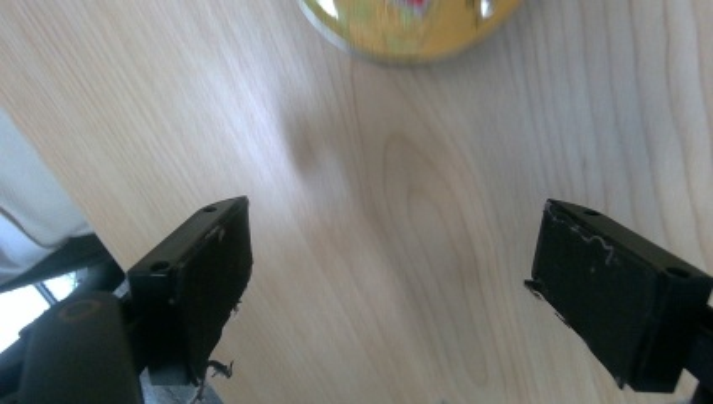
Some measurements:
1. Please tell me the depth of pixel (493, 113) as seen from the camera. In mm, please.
I'd estimate 126 mm.
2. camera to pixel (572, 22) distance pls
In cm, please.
Close to 11.5 cm.
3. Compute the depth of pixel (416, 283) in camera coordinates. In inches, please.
Approximately 6.0 in.
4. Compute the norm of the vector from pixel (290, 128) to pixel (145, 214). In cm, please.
About 7.0 cm, straight-line.
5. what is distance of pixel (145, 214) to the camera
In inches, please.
5.7 in or so.
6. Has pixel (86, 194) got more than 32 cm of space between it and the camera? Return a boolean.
False
